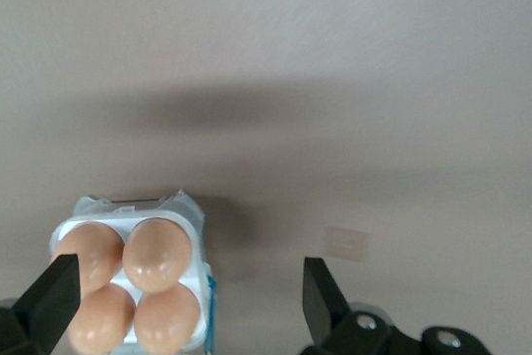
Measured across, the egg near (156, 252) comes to 4.1 cm.
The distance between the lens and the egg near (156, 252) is 23.3 cm.
